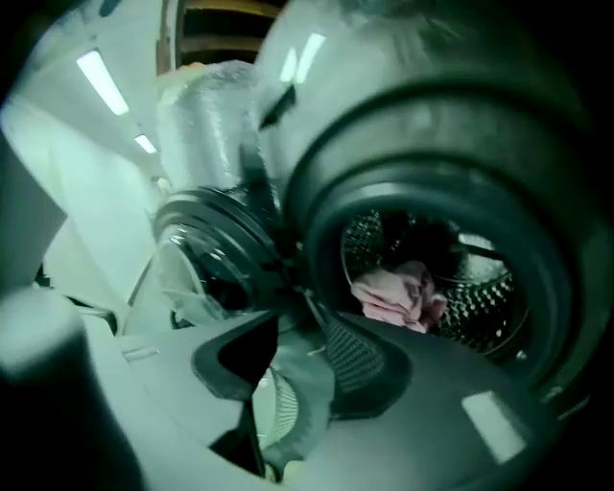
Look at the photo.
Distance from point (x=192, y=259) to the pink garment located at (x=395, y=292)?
43.4 centimetres

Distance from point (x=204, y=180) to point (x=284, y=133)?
33.9 centimetres

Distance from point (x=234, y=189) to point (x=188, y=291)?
29.2 centimetres

